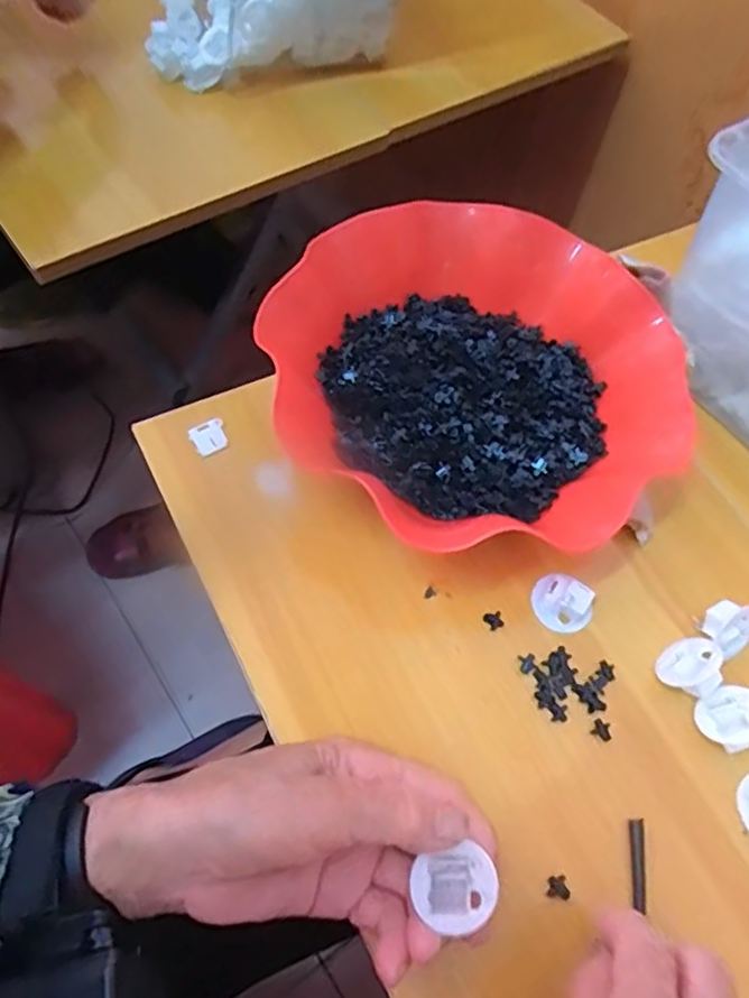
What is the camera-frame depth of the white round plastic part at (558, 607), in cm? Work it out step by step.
Edges: (530, 598), (595, 598)
Physical size parallel to the image plane ≈ 3.4 cm
Size in the image = 595 − 530 = 65 px
Focal length ≈ 690 px
Depth = focal length × physical size ÷ size in the image = 690 × 3.4 ÷ 65 = 36.1 cm
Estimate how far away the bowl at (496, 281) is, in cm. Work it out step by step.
Edges: (255, 342), (682, 342)
Physical size parallel to the image plane ≈ 23.7 cm
Size in the image = 682 − 255 = 427 px
Depth = focal length × physical size ÷ size in the image = 690 × 23.7 ÷ 427 = 38.3 cm
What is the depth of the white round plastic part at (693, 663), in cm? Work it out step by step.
Edges: (654, 664), (722, 664)
Physical size parallel to the image plane ≈ 3.4 cm
Size in the image = 722 − 654 = 68 px
Depth = focal length × physical size ÷ size in the image = 690 × 3.4 ÷ 68 = 34.5 cm
